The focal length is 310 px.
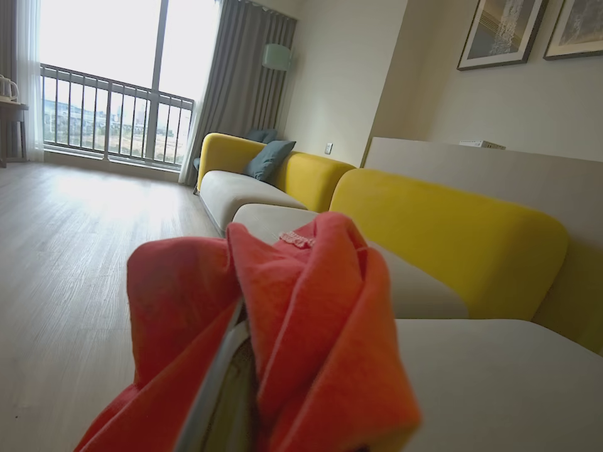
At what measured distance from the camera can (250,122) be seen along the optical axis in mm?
3575

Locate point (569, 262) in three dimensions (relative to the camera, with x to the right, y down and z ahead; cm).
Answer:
(85.0, 11.7, 104.8)

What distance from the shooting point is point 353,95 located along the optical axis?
7.749 feet

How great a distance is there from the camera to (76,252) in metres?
1.35

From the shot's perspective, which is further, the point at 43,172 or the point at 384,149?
the point at 43,172

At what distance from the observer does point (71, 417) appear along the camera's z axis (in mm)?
643

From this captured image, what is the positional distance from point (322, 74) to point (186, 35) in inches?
66.40

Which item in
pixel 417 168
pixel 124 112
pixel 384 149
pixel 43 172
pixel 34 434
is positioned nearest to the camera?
pixel 34 434

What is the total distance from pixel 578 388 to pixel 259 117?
3534 mm

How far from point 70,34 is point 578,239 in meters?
4.06

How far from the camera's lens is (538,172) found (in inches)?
46.13

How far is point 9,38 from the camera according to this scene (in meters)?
2.31

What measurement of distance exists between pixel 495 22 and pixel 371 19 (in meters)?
0.88

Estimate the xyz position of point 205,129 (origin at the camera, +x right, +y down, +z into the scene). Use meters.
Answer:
(-1.091, -1.098, 3.405)

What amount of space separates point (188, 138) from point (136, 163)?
64.4 cm

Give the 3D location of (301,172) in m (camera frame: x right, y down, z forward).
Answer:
(-0.001, -0.383, 2.222)

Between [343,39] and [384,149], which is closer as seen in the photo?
[384,149]

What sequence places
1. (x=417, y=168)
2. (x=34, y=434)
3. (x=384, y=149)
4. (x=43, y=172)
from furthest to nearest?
1. (x=43, y=172)
2. (x=384, y=149)
3. (x=417, y=168)
4. (x=34, y=434)

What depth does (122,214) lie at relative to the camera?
1978 mm

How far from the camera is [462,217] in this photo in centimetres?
114.0

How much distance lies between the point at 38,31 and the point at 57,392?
334.6 cm

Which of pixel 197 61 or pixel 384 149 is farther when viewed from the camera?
pixel 197 61

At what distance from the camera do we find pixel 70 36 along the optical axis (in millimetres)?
2761
